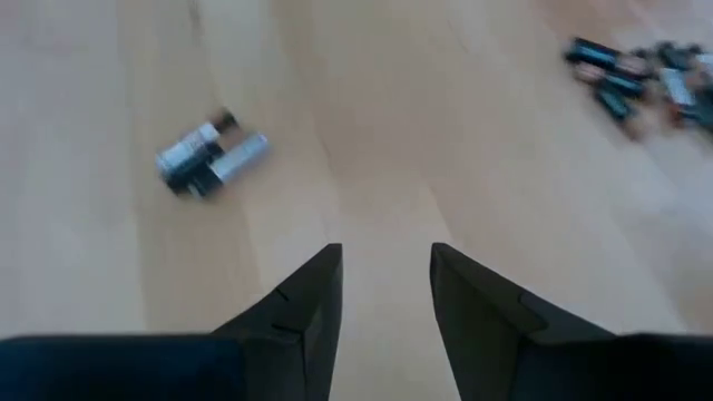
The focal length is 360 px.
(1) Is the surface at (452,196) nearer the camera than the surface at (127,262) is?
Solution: No.
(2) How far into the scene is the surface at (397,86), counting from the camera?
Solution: 21.9 centimeters.
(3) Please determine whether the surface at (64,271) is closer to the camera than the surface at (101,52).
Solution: Yes.
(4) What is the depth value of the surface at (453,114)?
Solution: 21.7 centimeters.
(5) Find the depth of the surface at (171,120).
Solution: 19.1 centimeters.
